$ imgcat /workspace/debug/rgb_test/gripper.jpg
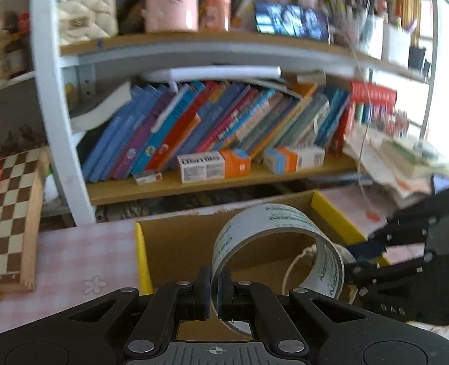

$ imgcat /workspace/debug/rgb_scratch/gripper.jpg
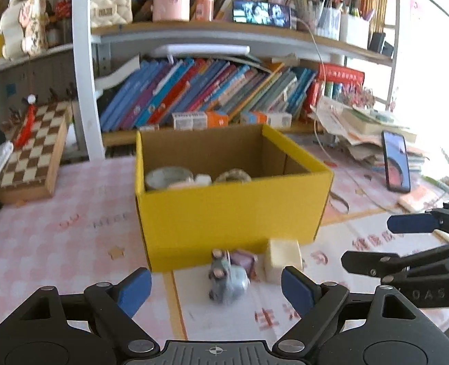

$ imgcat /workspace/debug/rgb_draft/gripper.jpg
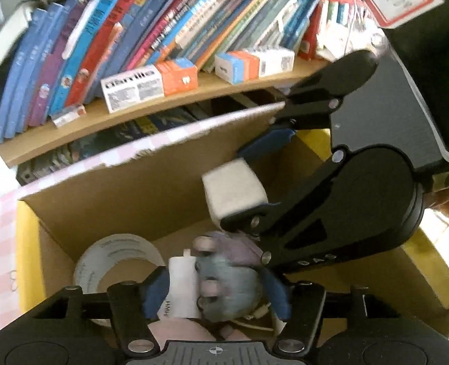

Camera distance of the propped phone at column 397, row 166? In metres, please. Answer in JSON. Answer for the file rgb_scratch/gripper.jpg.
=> {"value_m": 0.536}
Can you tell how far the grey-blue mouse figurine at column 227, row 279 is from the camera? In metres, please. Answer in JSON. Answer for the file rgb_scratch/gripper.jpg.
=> {"value_m": 0.251}
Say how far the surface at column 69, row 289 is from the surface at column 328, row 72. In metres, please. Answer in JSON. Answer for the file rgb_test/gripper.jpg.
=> {"value_m": 0.857}
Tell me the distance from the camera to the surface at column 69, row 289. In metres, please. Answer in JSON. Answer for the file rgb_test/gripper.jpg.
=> {"value_m": 0.307}
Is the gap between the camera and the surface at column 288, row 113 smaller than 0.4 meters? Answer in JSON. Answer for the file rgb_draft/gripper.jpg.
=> {"value": true}
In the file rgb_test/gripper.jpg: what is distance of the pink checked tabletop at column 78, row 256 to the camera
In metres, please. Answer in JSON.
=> {"value_m": 0.369}
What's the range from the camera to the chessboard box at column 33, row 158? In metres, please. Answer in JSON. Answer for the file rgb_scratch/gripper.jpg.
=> {"value_m": 0.436}
